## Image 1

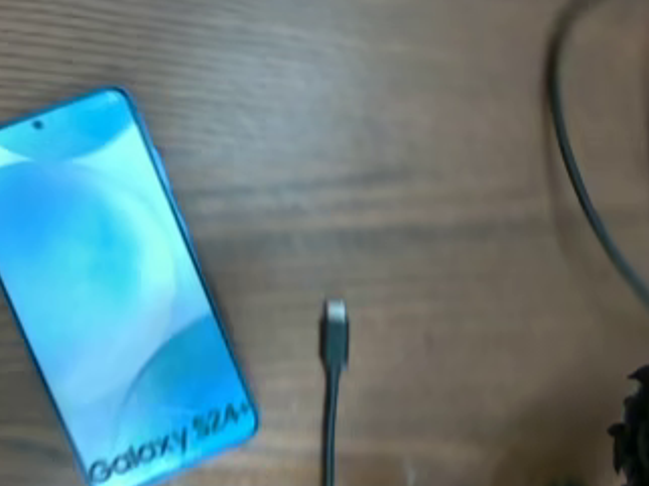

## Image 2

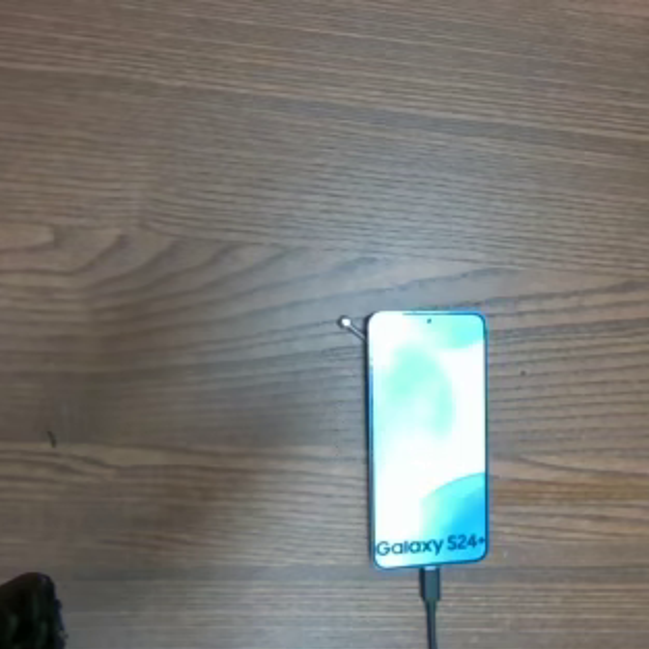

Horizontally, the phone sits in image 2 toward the right.
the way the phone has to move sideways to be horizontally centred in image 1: right.
